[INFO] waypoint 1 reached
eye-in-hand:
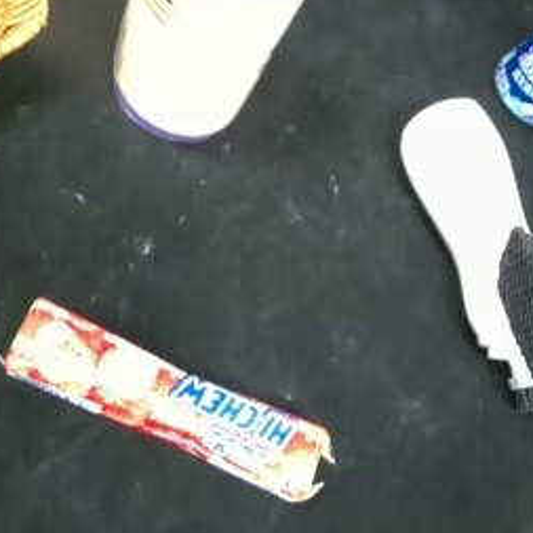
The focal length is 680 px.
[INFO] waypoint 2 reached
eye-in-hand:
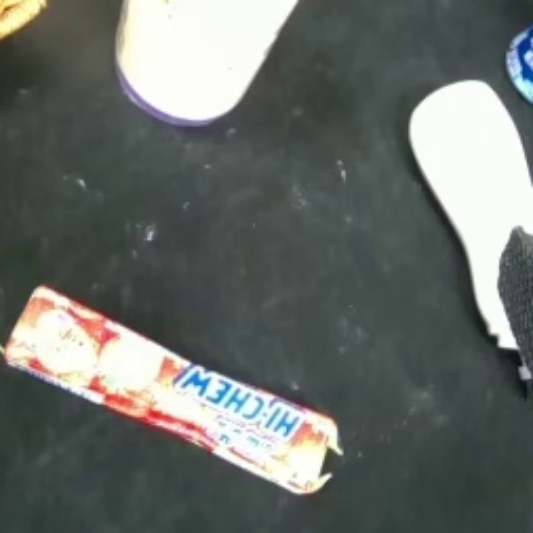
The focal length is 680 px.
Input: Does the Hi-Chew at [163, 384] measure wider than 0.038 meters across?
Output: no
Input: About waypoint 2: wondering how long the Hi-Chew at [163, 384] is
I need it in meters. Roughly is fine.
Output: about 0.13 meters
